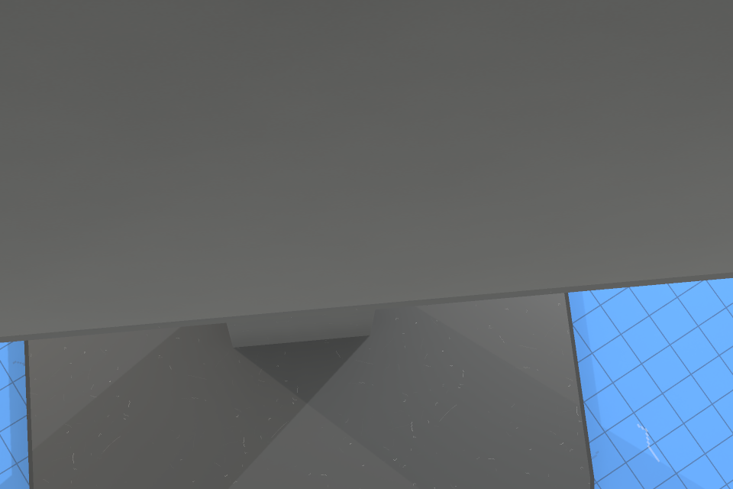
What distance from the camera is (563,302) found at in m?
0.571

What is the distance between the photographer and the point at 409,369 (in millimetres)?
561

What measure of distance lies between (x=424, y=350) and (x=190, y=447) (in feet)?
0.329

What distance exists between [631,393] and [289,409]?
0.458ft

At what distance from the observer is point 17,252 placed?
367 millimetres

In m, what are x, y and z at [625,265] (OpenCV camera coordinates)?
(0.083, 0.007, 0.449)

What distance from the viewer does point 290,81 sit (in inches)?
10.74

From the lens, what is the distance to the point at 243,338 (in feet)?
1.788

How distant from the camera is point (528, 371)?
56.3 centimetres

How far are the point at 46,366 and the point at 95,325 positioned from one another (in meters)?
0.110

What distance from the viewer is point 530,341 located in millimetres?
566

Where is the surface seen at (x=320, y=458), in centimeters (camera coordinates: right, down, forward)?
(-1.8, 8.4, 55.0)

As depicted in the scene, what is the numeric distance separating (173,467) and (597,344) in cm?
17.8

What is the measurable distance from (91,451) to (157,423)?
0.028 meters

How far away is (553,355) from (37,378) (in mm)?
206

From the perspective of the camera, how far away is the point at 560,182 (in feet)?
1.163

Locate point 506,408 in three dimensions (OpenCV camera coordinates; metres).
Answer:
(0.056, 0.065, 0.558)

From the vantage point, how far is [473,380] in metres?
0.561
